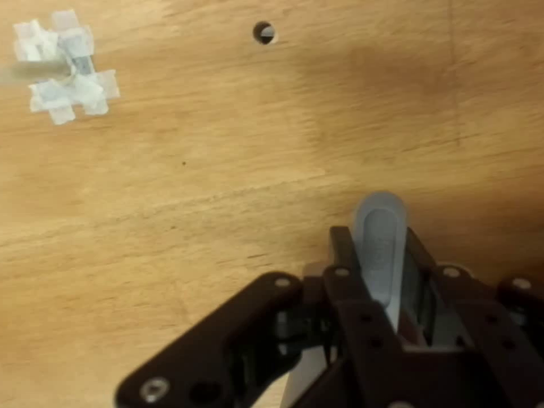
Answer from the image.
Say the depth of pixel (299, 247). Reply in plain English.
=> The estimated depth of pixel (299, 247) from the camera is 0.221 meters.
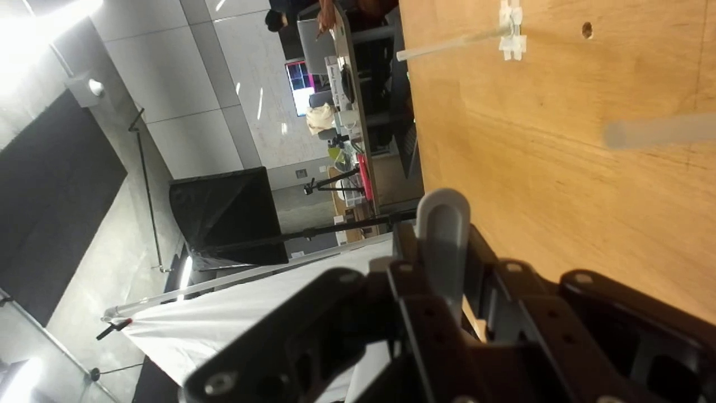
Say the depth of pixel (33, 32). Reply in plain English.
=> The estimated depth of pixel (33, 32) from the camera is 3.110 meters.
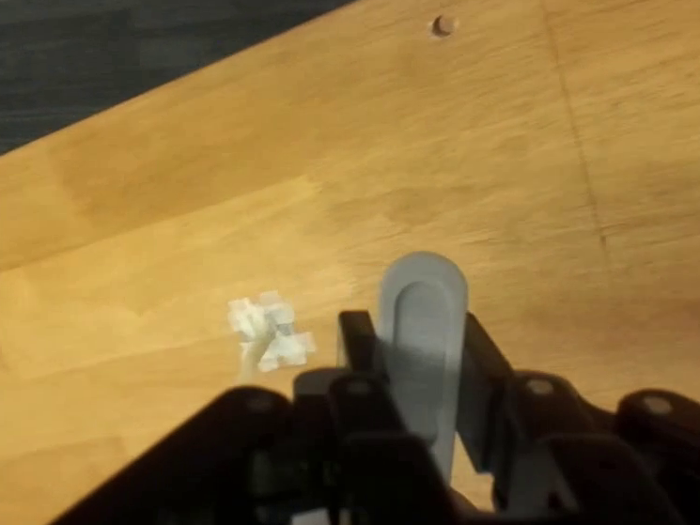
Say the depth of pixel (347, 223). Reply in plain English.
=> The estimated depth of pixel (347, 223) from the camera is 0.351 meters.
